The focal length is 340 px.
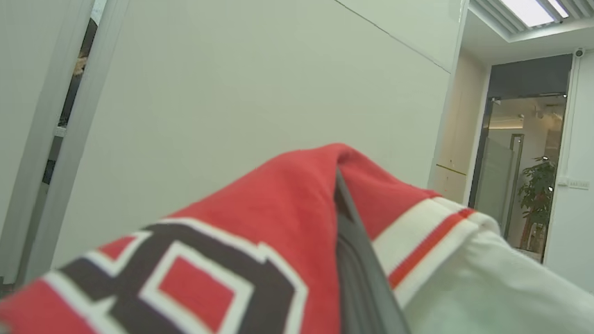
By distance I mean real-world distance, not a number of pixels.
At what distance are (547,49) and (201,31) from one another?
13.374 feet

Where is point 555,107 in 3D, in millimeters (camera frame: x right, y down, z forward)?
(2764, -629, 3504)

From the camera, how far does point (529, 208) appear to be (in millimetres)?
3726

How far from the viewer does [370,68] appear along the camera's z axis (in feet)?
3.09

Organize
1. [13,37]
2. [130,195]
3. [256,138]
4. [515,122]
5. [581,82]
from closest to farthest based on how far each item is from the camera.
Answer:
[13,37], [130,195], [256,138], [581,82], [515,122]

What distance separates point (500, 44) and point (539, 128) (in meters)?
1.02

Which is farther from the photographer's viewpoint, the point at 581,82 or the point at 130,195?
the point at 581,82

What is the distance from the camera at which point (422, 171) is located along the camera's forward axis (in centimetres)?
111.2

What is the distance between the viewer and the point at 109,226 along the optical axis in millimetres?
644

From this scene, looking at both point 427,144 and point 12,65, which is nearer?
point 12,65

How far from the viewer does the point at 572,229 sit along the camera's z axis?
3059mm

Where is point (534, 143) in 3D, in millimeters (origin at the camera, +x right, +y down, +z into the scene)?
(2586, -258, 3615)

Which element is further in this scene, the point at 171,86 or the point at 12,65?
the point at 171,86

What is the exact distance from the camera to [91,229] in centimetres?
62.8

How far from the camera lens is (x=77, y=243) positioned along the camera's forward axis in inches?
24.32

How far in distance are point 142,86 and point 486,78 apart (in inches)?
165.18

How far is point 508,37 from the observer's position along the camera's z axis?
3438mm

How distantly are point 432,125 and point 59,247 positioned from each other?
3.447ft

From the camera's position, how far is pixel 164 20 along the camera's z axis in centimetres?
64.5

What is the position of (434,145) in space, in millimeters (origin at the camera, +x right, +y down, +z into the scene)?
(461, -73, 1128)

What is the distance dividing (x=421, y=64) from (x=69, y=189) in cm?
99.4

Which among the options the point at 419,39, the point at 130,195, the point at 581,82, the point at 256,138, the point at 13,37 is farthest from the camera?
the point at 581,82

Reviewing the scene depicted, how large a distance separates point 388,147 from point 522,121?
11.756 feet
